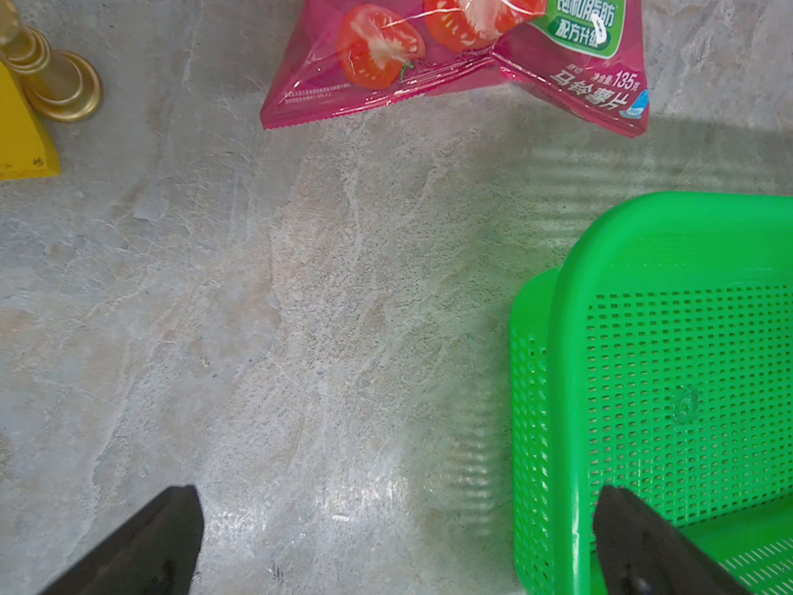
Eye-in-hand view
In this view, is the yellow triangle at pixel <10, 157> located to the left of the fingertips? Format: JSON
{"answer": true}
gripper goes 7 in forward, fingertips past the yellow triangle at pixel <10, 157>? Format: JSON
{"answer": true}
